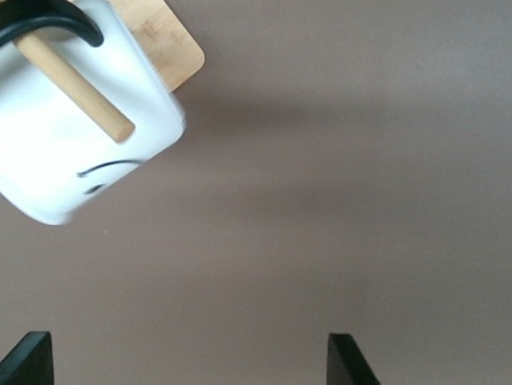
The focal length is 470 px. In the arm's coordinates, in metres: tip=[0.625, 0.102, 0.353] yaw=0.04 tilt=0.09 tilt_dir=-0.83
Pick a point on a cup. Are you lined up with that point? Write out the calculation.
Cup: pixel (36, 146)
Going straight down, the gripper lands at: (191, 187)
Gap right in the picture ≈ -0.066 m
Gap up in the picture ≈ 0.073 m
Picture right, in the arm's axes = (cos(yaw), sin(yaw)) = (cos(0.04), sin(0.04)) = (0.999, 0.040)
Picture up, in the arm's axes = (-sin(yaw), cos(yaw)) = (-0.040, 0.999)
Move = gap right * picture right + gap up * picture up = -0.066 * (0.999, 0.040) + 0.073 * (-0.040, 0.999) = (-0.069, 0.070) m
New position = tip + move = (0.625, 0.102) + (-0.069, 0.070) = (0.556, 0.172) m
Length of the move = sqrt((-0.069)^2 + 0.070^2) = 0.098 m
Lined up (within 0.02 m)? 0.098 >= 0.02, so no
